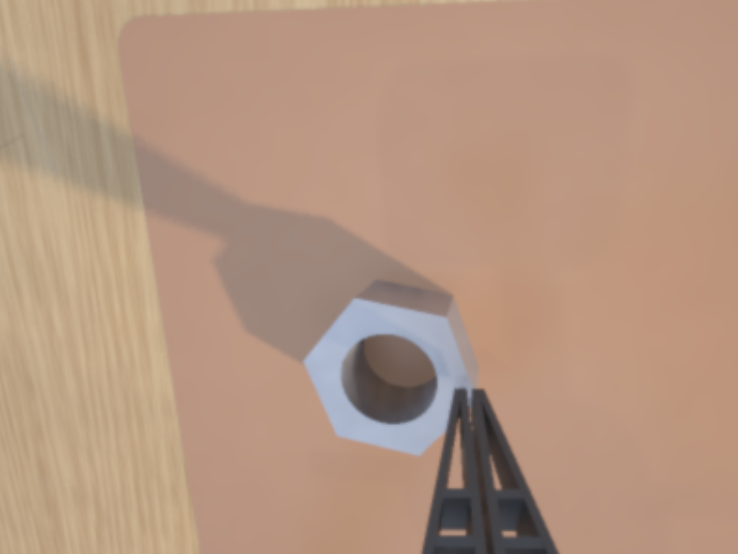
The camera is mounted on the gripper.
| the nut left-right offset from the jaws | 23 mm to the left |
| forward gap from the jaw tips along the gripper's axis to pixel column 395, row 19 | 54 mm |
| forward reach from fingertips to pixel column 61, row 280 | 47 mm |
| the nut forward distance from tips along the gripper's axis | 14 mm |
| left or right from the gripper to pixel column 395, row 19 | Left |
